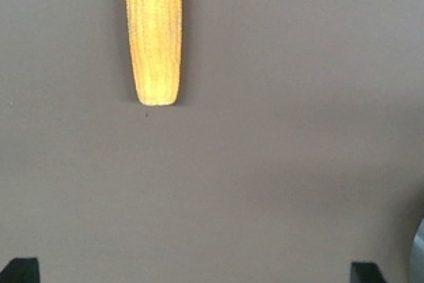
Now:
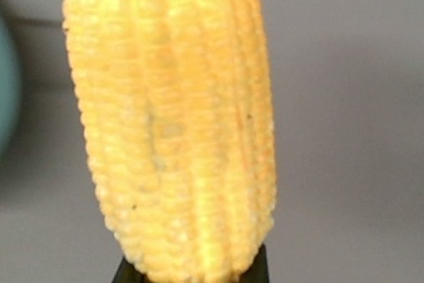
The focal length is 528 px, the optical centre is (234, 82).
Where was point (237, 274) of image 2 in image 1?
moved
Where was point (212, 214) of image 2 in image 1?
moved
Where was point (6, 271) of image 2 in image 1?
out of view
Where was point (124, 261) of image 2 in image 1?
on the gripper
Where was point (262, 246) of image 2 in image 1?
on the gripper
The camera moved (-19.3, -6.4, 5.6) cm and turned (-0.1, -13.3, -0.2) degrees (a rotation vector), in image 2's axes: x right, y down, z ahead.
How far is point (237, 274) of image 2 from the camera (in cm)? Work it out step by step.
Same point in image 1: it moved, so can't triangulate
Estimated depth ≈ 13.7 cm
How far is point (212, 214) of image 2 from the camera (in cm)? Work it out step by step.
Same point in image 1: it moved, so can't triangulate
Estimated depth ≈ 12.9 cm
